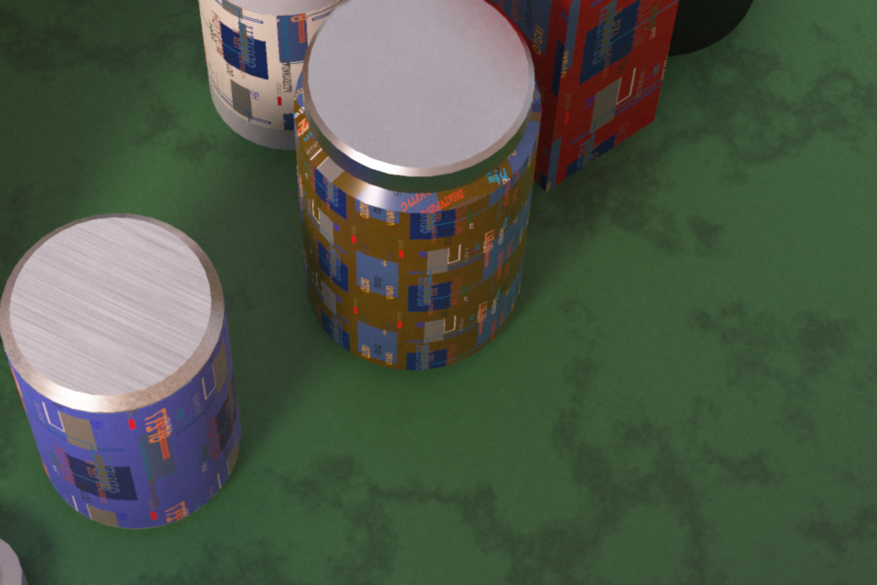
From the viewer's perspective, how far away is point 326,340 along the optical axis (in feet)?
2.788

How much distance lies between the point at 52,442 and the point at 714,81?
318 mm

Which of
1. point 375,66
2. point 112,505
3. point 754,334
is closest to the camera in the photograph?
point 375,66

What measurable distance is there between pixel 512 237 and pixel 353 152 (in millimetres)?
87

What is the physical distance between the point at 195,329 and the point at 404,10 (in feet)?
0.419

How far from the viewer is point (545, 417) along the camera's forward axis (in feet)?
2.746

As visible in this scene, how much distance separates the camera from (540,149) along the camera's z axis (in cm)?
86.2

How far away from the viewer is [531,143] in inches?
29.32

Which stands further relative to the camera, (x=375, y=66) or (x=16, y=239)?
(x=16, y=239)

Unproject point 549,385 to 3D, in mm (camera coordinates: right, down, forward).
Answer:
(42, 35, 843)

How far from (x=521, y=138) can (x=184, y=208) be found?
7.41 inches

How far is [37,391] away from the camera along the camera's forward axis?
72.0cm

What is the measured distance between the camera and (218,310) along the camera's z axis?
2.408ft

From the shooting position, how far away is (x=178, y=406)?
0.732 m

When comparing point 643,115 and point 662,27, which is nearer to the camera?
point 662,27

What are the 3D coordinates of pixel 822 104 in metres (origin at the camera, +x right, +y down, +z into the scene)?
(0.156, -0.076, 0.905)

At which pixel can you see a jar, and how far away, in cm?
(415, 176), 71.8 cm

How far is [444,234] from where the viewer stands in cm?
74.7
